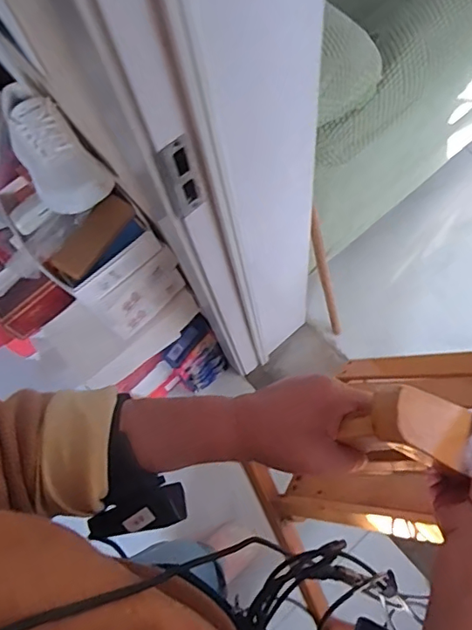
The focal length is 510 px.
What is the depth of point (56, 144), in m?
0.78
